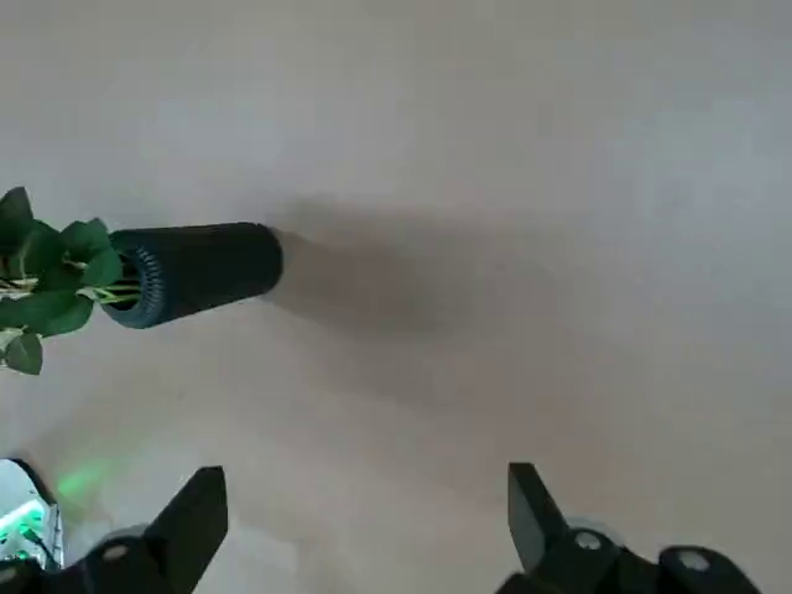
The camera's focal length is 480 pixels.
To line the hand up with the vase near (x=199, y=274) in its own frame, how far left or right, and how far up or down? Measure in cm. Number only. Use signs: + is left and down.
+18.2, -4.3
